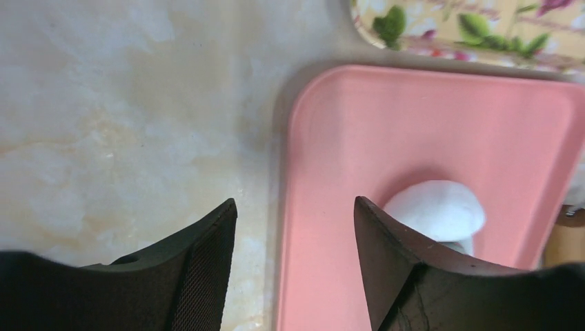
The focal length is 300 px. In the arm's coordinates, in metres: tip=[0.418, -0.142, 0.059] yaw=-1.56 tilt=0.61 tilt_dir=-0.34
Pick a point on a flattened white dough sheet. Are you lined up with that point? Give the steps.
Flattened white dough sheet: at (436, 206)
Where the gripper would land, going straight down: (282, 178)
Offset right in the picture ~ 0.093 m
Offset up in the picture ~ -0.017 m
Picture right, in the arm's axes = (cos(yaw), sin(yaw)) = (cos(-1.56), sin(-1.56)) = (0.011, -1.000)
Picture up, in the arm's axes = (-sin(yaw), cos(yaw)) = (1.000, 0.011)
Move = offset right * picture right + offset up * picture up = 0.093 * (0.011, -1.000) + (-0.017) * (1.000, 0.011) = (-0.016, -0.093) m
Goal = tip + move = (0.418, -0.142) + (-0.016, -0.093) = (0.402, -0.235) m
Distance to move = sqrt((-0.016)**2 + (-0.093)**2) = 0.094 m
Lined up (within 0.02 m)? 0.094 >= 0.02, so no
